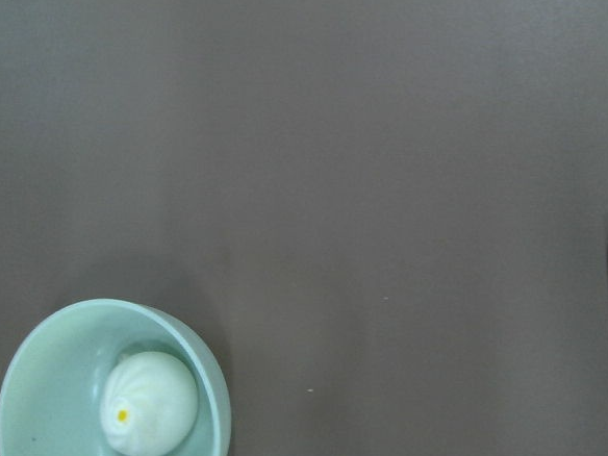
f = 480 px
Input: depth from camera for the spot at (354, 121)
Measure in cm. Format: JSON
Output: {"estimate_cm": 28.5}
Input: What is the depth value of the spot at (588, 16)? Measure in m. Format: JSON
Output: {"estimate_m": 0.256}
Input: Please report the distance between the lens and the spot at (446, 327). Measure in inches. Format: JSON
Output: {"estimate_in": 10.4}
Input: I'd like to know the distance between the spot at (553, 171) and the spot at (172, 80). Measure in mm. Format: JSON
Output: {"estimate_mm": 240}
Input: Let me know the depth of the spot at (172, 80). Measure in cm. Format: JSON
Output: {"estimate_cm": 31.9}
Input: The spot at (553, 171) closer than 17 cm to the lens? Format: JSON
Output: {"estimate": false}
